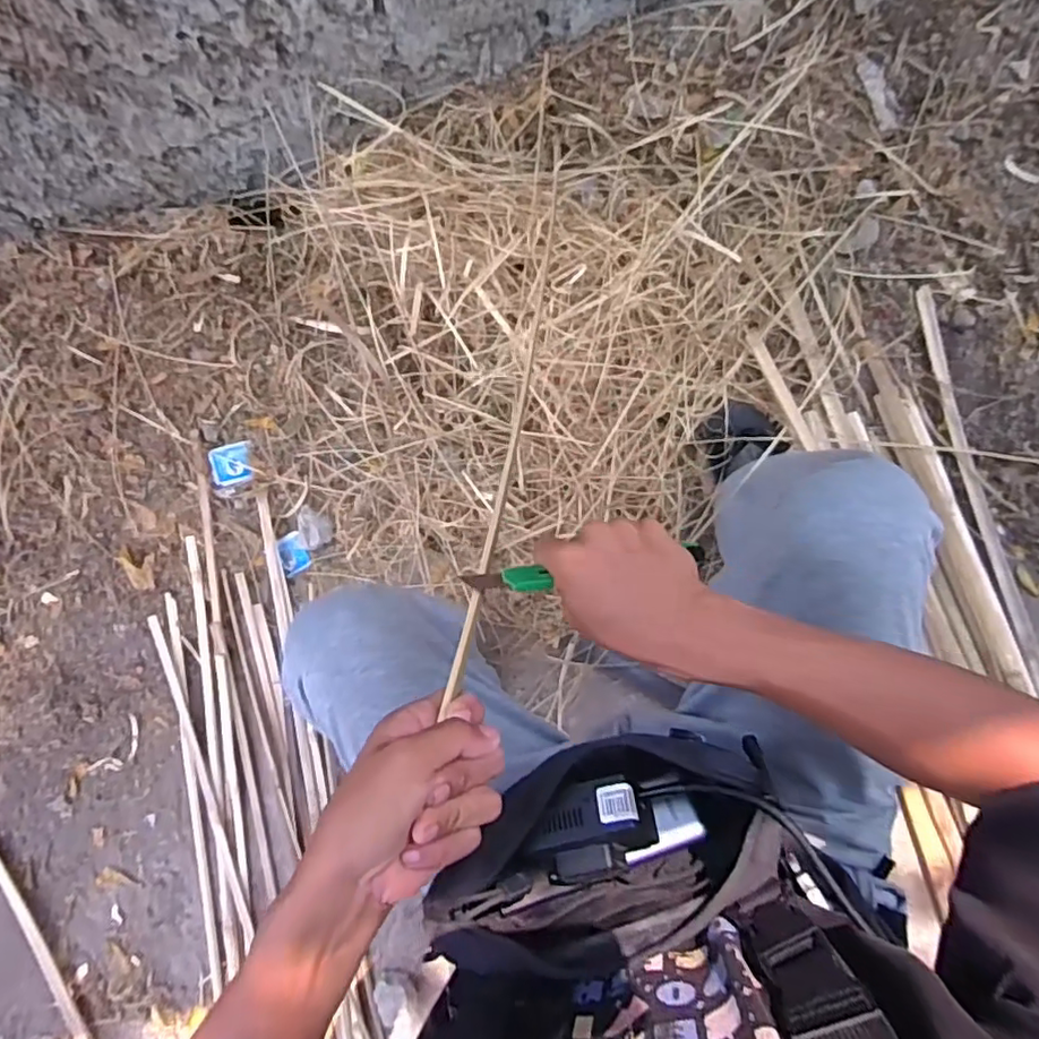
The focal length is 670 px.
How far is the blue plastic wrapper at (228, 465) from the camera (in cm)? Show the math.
Edges: (231, 443), (231, 489)
Real span ≈ 7.0 cm
Apparent span = 489 - 443 = 46 px
Distance from the camera = focal length * real span / apparent span = 670 * 7.0 / 46 = 102.0 cm
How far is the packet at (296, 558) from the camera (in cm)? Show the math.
Edges: (287, 533), (300, 574)
Real span ≈ 6.6 cm
Apparent span = sqrt((300 - 287)^2 + (574 - 533)^2) = 43 px
Distance from the camera = focal length * real span / apparent span = 670 * 6.6 / 43 = 102.8 cm
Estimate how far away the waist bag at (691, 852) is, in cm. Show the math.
Edges: (435, 934), (903, 916)
Real span ≈ 30.4 cm
Apparent span = sqrt((903 - 435)^2 + (934 - 916)^2) = 468 px
Distance from the camera = focal length * real span / apparent span = 670 * 30.4 / 468 = 43.5 cm
